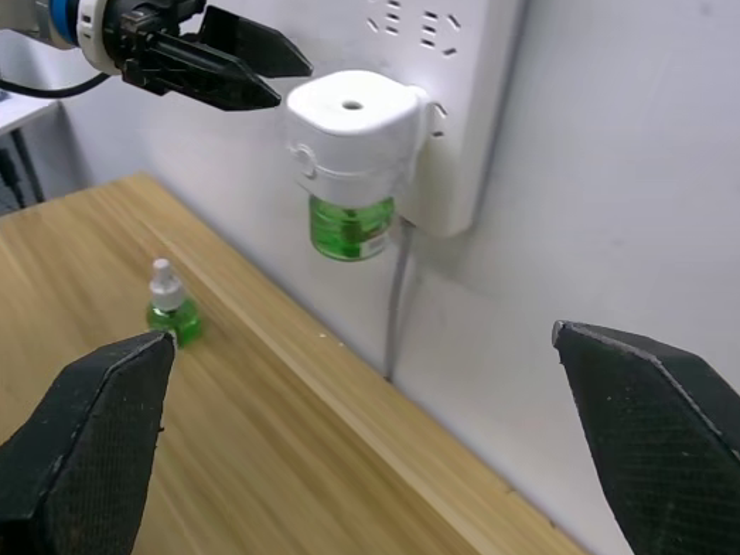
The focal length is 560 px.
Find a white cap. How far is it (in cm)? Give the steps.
Location: (167, 290)
Edges: (168, 261), (168, 310)
Size in the image = 310 − 261 = 49 px
Actual size ≈ 4.2 cm
Distance = focal length × actual size / size in the image = 560 × 4.2 / 49 = 48.0 cm
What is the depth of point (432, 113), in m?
0.287
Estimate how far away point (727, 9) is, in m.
0.198
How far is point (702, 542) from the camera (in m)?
0.064
